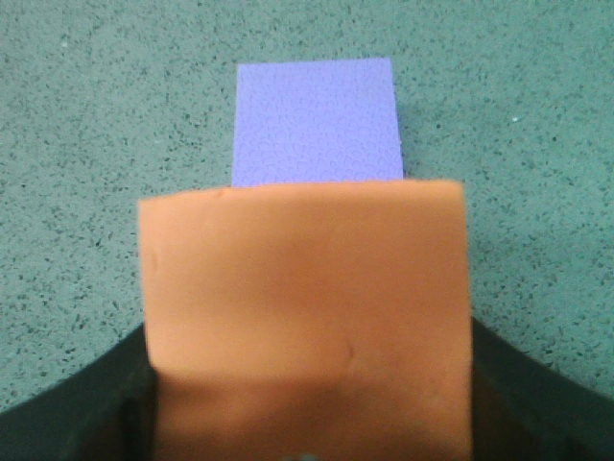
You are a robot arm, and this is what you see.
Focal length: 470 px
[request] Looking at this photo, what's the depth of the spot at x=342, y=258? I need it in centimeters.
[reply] 8.1
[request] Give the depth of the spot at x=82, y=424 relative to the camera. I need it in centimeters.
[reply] 6.5
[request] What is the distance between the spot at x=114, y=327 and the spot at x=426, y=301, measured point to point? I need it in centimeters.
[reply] 16.6
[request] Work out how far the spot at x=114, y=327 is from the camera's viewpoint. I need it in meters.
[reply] 0.206
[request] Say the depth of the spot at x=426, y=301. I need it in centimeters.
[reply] 8.2
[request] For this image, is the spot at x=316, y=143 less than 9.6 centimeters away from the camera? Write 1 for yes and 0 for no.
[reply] 0
